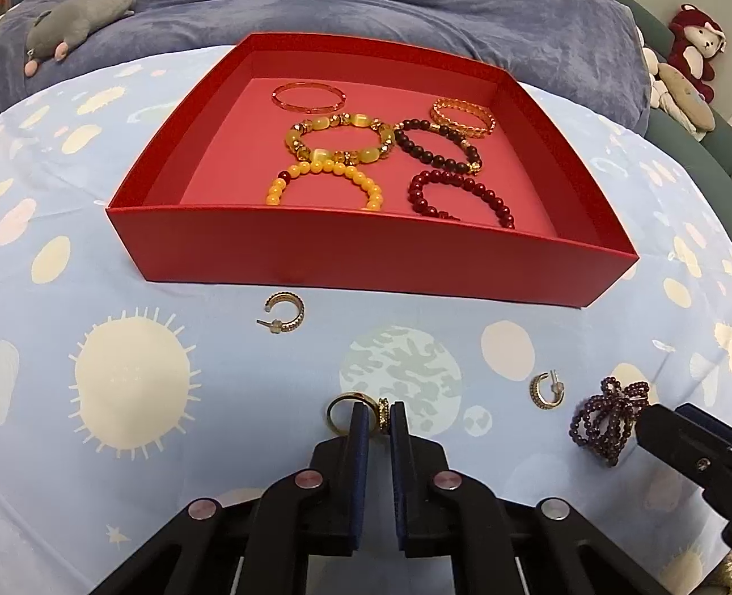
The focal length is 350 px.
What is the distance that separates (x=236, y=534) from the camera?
0.06 m

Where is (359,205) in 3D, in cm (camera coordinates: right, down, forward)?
(-0.4, -5.1, 18.9)

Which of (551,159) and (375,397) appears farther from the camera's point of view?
(551,159)

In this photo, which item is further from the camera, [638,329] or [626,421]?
[638,329]

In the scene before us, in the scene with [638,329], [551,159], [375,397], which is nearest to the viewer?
[375,397]

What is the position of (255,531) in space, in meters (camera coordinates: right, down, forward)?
(-0.024, 0.048, 0.058)

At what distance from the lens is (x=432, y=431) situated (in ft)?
0.42

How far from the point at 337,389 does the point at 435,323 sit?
5.5 cm

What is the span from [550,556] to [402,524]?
0.03m

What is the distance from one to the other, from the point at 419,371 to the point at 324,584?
3.70 inches

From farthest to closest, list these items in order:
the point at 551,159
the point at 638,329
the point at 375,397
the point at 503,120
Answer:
the point at 503,120 → the point at 551,159 → the point at 638,329 → the point at 375,397

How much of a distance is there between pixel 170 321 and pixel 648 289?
12.04 inches

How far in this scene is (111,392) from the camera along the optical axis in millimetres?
115

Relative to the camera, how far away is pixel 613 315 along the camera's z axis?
0.18m

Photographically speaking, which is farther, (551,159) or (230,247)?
(551,159)

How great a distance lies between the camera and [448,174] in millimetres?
211

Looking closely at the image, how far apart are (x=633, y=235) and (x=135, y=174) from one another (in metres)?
0.35

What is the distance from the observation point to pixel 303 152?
0.20 m

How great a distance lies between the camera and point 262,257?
13.5 cm

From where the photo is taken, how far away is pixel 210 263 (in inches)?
5.36

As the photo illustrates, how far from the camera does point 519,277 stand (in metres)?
0.15

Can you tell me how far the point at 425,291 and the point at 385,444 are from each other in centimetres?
7.2

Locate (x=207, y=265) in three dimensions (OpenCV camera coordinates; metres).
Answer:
(-0.068, -0.015, 0.138)
